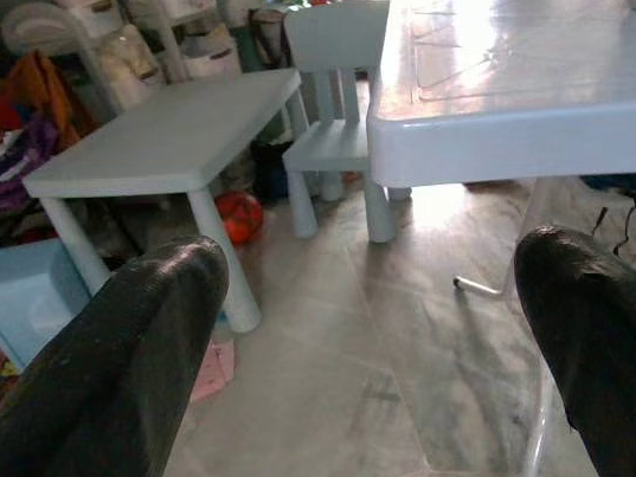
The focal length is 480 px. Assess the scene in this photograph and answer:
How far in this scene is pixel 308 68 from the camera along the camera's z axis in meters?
1.420

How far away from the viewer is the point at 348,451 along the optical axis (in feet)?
2.958

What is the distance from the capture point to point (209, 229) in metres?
1.050

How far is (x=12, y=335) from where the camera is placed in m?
1.139

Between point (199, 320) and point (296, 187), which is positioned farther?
point (296, 187)

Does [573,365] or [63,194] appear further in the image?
[63,194]

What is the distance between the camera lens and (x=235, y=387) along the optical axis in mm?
1055

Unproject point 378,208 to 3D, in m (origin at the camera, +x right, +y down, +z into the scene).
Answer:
(0.168, -0.082, 1.334)

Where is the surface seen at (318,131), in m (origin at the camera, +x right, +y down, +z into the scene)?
(0.001, -0.317, 1.434)

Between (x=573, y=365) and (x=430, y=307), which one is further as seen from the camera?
(x=430, y=307)

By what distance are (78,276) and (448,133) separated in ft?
4.017

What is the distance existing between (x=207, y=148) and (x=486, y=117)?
906mm

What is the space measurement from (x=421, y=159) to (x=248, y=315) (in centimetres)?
93.6

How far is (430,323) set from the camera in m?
1.103

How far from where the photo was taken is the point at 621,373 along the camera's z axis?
0.065 metres

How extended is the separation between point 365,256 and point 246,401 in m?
0.516

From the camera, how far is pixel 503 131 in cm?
25.0
